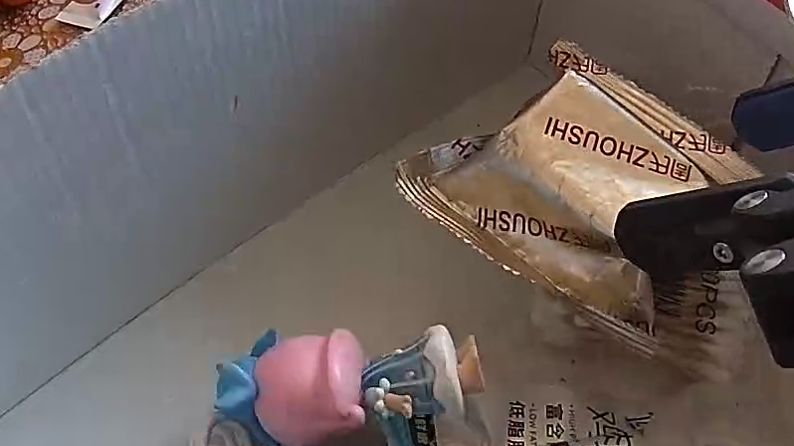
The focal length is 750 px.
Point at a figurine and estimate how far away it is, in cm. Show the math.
Position in the image: (305, 390)
Edge pixels: (215, 391), (484, 385)
Span in the image = √((484 − 215)² + (391 − 385)²) = 269 px
True span ≈ 7.8 cm
Distance = focal length × true span ÷ span in the image = 750 × 7.8 ÷ 269 = 21.7 cm
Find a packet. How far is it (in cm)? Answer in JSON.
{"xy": [538, 192], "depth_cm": 21.2}
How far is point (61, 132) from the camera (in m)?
0.170
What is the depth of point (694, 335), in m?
0.230
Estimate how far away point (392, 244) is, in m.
0.264
